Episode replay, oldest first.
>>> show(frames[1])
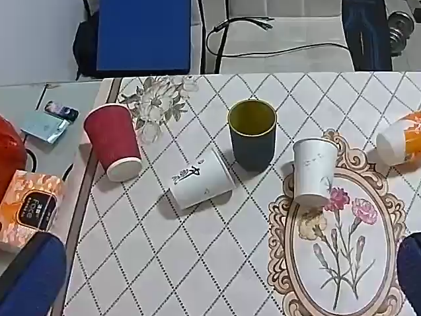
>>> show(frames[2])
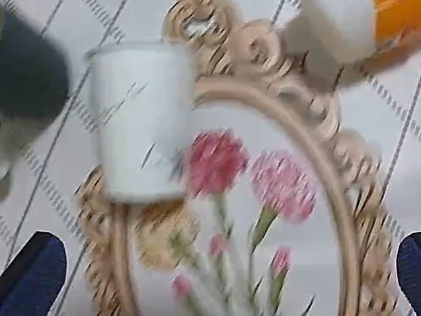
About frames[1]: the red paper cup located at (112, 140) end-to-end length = 12.9cm
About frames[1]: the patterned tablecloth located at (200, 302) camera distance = 51.2cm
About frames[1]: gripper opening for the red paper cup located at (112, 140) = 7.7cm
